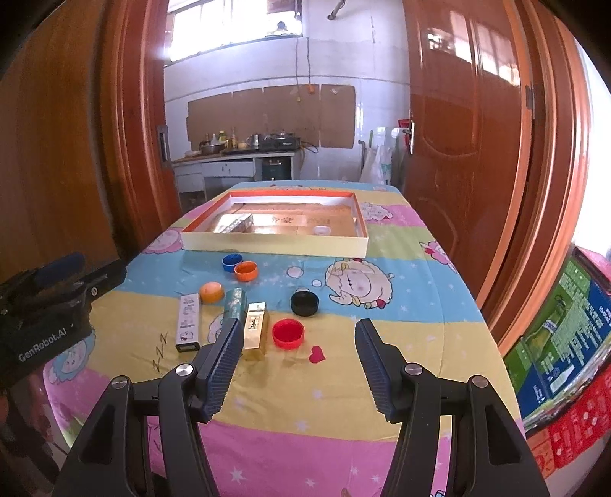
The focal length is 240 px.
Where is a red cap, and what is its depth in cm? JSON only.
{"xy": [287, 332], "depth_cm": 21.5}
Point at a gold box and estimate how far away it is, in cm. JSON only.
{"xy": [255, 327], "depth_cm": 20.7}
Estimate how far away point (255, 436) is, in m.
0.133
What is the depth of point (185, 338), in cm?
19.8
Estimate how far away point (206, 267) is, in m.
0.318
